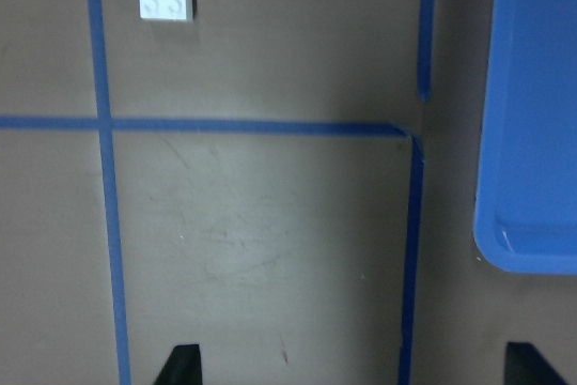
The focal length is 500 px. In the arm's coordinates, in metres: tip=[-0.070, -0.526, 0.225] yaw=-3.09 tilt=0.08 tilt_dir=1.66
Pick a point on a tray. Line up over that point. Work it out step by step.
Tray: at (572, 126)
Going straight down, the gripper lands at: (333, 186)
Error right in the picture ≈ 0.182 m
Error up in the picture ≈ 0.043 m
Picture right, in the arm's axes = (cos(yaw), sin(yaw)) = (cos(-3.09), sin(-3.09)) = (-0.999, -0.052)
Picture up, in the arm's axes = (-sin(yaw), cos(yaw)) = (0.052, -0.999)
Move = error right × picture right + error up × picture up = 0.182 × (-0.999, -0.052) + 0.043 × (0.052, -0.999) = (-0.180, -0.052) m
New position = tip + move = (-0.070, -0.526) + (-0.180, -0.052) = (-0.250, -0.578) m
Length of the move = √((-0.180)² + (-0.052)²) = 0.187 m
Lined up already (within 0.02 m)? 0.187 ≥ 0.02, so no
